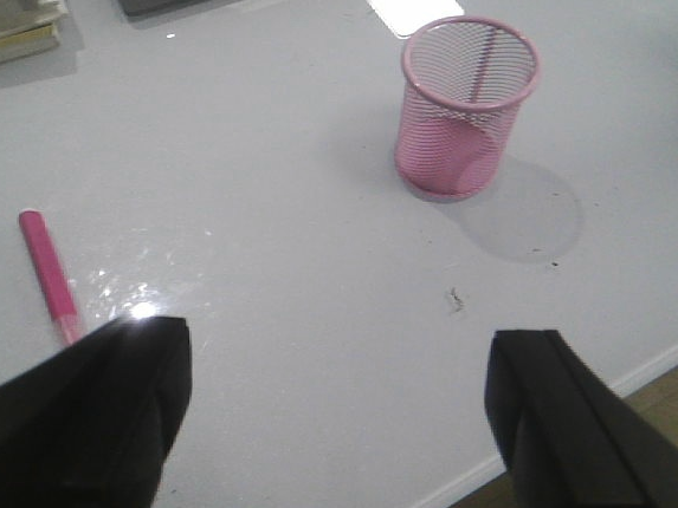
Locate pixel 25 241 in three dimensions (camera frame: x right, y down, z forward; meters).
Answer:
(-0.222, -0.009, 0.418)

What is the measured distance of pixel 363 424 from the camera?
1.141 ft

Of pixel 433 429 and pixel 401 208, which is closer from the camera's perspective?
pixel 433 429

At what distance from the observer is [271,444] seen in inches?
13.50

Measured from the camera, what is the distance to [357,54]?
0.52 metres

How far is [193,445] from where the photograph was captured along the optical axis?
343mm

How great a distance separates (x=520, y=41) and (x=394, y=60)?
0.511 ft

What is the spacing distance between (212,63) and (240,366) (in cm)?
28.6

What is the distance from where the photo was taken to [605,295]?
38.9cm

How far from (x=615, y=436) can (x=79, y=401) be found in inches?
2.98

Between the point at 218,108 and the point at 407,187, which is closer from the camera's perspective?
the point at 407,187

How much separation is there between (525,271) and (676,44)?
29.5cm

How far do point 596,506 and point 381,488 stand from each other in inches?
10.93

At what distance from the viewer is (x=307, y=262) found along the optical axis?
40.5 centimetres

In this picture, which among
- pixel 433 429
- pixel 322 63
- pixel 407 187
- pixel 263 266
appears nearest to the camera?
pixel 433 429

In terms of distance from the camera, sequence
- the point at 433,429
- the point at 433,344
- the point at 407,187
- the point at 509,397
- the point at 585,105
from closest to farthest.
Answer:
1. the point at 509,397
2. the point at 433,429
3. the point at 433,344
4. the point at 407,187
5. the point at 585,105

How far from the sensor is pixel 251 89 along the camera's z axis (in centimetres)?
49.6

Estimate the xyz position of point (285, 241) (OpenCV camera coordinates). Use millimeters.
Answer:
(-38, -9, 415)

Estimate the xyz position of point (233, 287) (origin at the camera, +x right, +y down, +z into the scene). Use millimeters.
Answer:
(-71, 23, 396)

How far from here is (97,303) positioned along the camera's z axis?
0.39 meters

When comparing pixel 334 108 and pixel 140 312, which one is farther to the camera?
pixel 334 108

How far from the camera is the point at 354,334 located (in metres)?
0.38

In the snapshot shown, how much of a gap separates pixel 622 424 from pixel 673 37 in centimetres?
56.1
